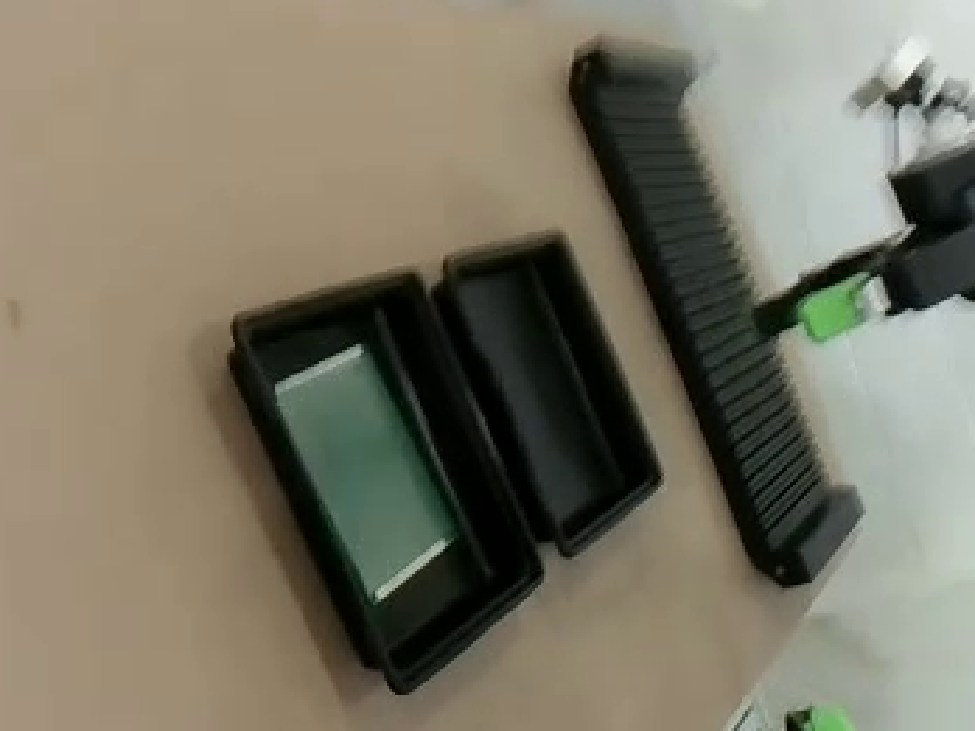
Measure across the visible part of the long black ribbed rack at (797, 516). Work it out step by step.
Actual size ≈ 47.1 cm
Opposite edges: (619, 51), (820, 571)
Size in pixels = √((820 − 619)² + (571 − 51)²) = 557 px
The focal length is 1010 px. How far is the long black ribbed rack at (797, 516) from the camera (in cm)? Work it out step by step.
Depth = focal length × actual size / size in pixels = 1010 × 47.1 / 557 = 85.4 cm
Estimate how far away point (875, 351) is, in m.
1.94
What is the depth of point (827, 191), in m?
1.89
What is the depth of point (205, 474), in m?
0.43
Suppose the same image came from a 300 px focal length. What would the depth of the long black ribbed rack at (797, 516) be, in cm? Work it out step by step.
Depth = focal length × actual size / size in pixels = 300 × 47.1 / 557 = 25.4 cm
